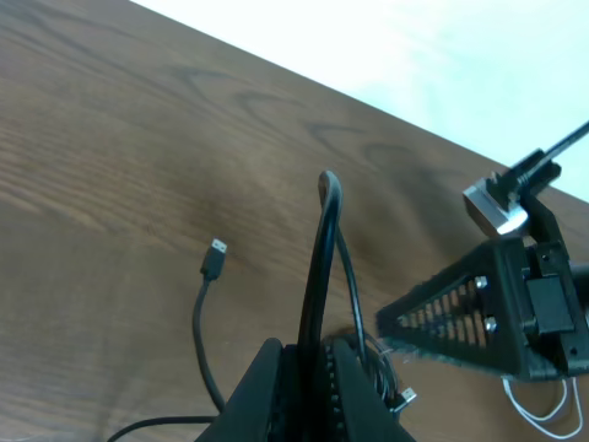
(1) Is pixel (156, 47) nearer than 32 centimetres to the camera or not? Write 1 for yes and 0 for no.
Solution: 0
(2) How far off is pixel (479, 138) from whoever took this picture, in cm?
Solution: That's 70.3 centimetres.
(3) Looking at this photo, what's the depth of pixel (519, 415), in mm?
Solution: Roughly 506 millimetres.
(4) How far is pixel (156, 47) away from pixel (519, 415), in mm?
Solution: I'd say 693 millimetres.
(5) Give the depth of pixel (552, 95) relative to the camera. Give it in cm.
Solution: I'd say 60.8 centimetres.
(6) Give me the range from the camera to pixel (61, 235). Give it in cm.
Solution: 39.9 centimetres.
